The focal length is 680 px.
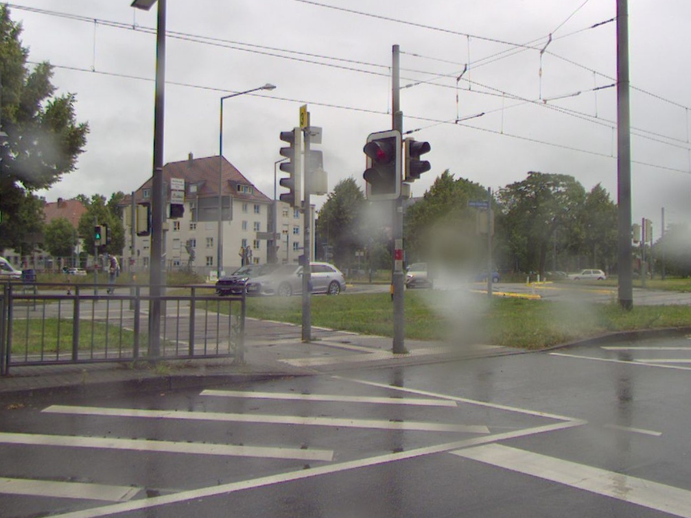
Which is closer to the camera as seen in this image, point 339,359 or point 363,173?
point 339,359

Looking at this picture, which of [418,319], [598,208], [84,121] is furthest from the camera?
[598,208]

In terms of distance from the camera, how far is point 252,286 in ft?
85.5

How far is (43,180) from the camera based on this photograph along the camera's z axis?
31894 millimetres

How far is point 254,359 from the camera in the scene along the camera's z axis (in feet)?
28.3

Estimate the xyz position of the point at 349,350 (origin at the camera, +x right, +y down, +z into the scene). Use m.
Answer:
(0.04, 1.28, 9.87)

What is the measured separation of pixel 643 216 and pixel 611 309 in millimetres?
25027

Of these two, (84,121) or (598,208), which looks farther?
(598,208)

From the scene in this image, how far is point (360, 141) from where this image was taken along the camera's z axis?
9.91 m

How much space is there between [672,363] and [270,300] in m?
13.3

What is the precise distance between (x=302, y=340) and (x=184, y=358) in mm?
3260

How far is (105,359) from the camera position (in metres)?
7.79

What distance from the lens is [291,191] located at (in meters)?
12.0

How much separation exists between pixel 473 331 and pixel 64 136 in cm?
2225

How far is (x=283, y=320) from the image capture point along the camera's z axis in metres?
14.6

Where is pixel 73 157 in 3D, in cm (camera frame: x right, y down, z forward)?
(-1290, -462, 3086)

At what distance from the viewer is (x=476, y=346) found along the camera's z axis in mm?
10398

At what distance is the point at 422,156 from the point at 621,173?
9.45 metres

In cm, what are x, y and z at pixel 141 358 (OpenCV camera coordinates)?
(-244, 114, 788)

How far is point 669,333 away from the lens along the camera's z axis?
41.6 ft

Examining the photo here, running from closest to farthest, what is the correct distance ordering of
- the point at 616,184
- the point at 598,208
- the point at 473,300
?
the point at 616,184 → the point at 473,300 → the point at 598,208

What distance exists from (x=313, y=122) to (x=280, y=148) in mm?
939

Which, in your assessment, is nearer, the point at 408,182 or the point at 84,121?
the point at 408,182
